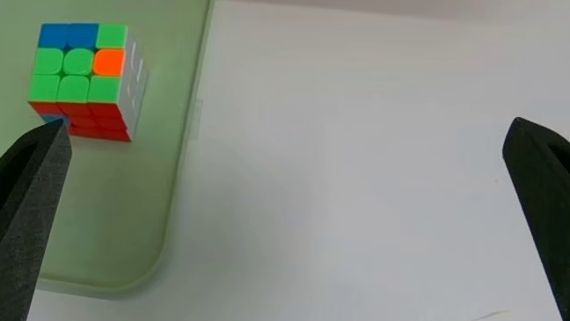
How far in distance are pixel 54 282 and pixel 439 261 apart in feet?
0.783

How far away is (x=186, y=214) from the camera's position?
0.366 metres

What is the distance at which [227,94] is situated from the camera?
1.307ft

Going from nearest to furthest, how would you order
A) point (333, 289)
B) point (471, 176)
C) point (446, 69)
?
point (333, 289), point (471, 176), point (446, 69)

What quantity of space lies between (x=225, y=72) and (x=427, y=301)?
20.2 cm

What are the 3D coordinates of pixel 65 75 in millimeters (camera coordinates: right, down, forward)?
(-133, -52, 334)

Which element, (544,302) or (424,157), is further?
(424,157)

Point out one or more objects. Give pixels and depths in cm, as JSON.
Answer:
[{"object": "cube", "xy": [86, 78], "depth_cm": 33.4}]

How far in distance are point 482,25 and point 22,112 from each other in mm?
336

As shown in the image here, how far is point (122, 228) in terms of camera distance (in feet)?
1.177

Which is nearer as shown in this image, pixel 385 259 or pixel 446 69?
pixel 385 259

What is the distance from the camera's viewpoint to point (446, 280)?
35.8 centimetres

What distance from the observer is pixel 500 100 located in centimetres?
40.6

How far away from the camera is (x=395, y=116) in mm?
398

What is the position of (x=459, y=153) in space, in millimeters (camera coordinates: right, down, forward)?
(115, -5, 390)

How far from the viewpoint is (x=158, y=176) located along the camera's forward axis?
14.66 inches

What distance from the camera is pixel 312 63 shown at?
41.1cm
